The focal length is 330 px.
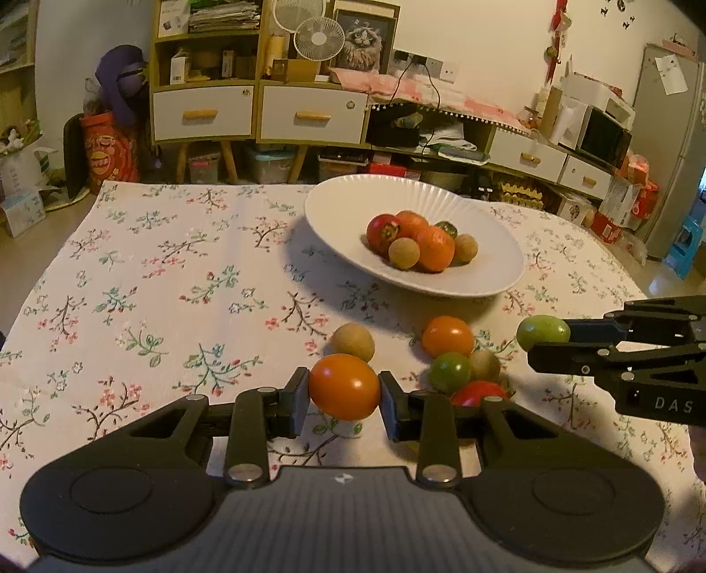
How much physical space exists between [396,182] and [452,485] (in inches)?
14.04

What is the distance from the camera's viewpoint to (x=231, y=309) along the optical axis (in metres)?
0.231

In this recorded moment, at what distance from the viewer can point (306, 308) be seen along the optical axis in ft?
0.808

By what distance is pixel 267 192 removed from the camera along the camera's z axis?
376mm

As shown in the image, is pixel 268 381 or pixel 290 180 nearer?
pixel 268 381

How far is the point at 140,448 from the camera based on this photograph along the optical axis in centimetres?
6.0

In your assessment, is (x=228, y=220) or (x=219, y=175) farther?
(x=219, y=175)

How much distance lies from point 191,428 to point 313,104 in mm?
1151

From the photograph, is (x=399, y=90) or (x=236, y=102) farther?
(x=399, y=90)

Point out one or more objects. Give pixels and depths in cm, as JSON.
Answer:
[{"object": "floral cloth", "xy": [155, 273], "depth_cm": 24.5}, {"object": "white plate", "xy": [336, 212], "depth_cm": 30.5}, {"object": "orange tomato", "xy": [344, 387], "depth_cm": 13.6}]

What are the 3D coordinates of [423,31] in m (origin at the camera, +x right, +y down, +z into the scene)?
(0.346, -1.162, 1.021)

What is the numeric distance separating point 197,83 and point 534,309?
1.147m

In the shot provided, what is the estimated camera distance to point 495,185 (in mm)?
1333

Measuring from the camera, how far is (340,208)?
0.313 m

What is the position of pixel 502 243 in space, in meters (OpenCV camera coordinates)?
(0.162, -0.060, 0.303)

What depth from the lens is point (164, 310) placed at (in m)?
0.219

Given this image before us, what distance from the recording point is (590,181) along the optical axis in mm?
1315

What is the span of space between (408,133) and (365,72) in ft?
1.033
